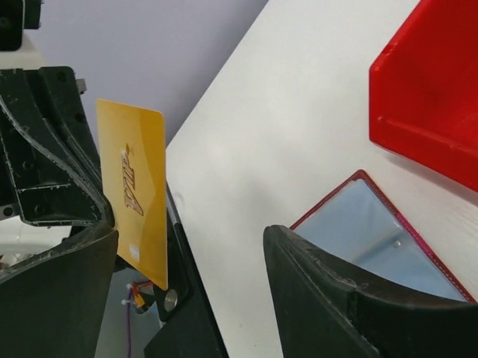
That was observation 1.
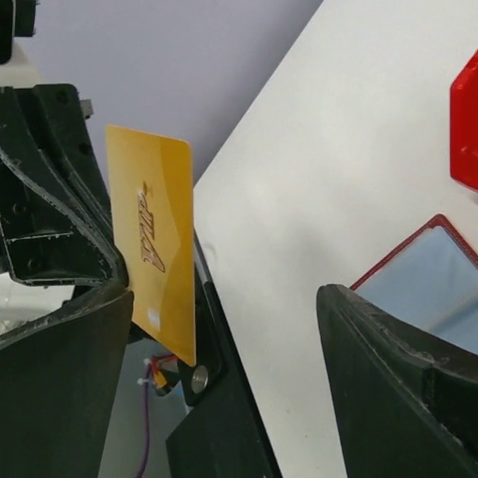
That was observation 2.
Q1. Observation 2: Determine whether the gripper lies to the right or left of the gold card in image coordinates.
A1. right

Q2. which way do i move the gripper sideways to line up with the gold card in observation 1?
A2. left

